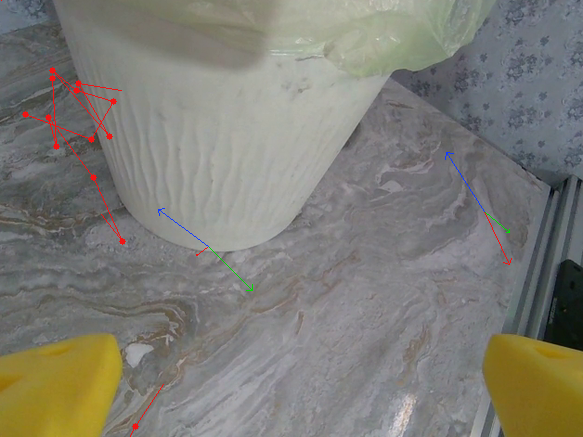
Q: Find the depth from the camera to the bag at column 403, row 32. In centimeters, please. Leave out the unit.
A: 16.5
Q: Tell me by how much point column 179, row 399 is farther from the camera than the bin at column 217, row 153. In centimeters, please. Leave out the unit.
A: 6.3
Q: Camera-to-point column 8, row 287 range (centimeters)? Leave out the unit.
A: 30.9
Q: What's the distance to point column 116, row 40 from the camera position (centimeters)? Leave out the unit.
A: 17.7
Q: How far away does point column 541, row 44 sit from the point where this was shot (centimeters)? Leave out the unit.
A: 55.3
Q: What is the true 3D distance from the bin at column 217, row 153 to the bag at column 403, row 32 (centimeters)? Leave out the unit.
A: 12.9
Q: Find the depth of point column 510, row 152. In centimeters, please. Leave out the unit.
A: 67.5
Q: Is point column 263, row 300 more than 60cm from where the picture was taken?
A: No.
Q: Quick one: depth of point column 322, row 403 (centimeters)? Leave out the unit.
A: 32.6
